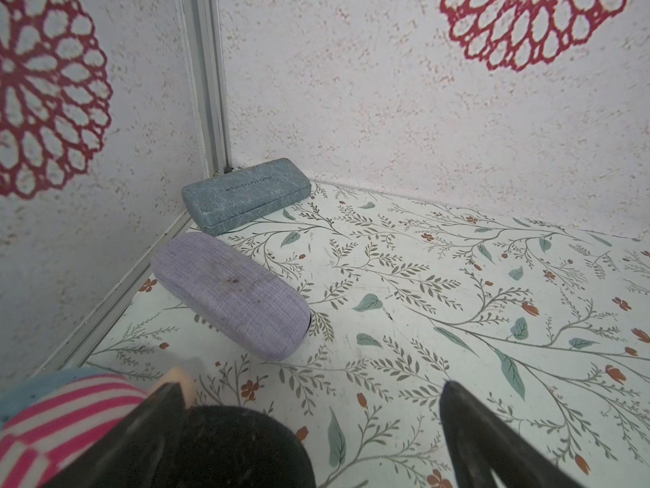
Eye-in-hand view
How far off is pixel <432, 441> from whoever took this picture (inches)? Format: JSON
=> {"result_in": 7.7}
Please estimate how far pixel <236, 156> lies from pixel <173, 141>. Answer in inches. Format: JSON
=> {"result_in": 4.2}
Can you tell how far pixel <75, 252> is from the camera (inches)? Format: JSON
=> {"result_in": 10.2}
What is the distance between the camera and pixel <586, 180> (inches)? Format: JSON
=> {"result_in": 15.4}
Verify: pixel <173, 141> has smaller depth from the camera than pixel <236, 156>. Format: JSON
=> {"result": true}
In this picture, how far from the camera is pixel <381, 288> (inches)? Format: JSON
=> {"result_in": 11.4}
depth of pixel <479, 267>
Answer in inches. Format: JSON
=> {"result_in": 12.7}
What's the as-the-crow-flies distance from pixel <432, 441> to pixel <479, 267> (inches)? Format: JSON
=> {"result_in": 7.7}
